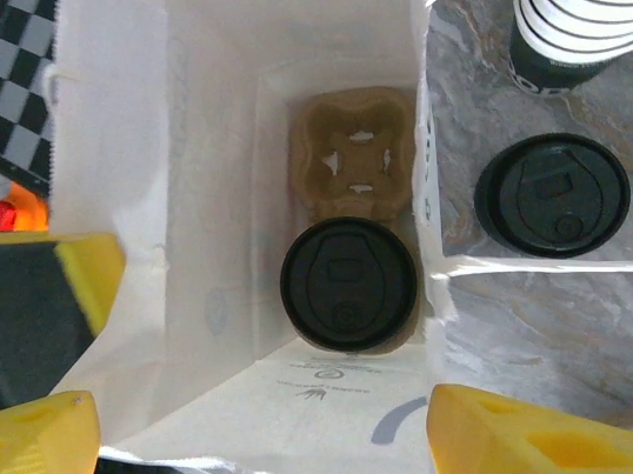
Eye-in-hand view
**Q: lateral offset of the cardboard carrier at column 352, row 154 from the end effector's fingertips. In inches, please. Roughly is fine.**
right by 3 inches

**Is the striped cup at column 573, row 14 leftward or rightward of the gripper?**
right

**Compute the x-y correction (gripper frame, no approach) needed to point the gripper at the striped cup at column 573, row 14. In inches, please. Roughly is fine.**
right by 7 inches; up by 3 inches

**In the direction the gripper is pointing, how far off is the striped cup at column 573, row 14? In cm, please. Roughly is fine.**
around 20 centimetres

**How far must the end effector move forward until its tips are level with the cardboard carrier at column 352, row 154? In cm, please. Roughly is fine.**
around 32 centimetres

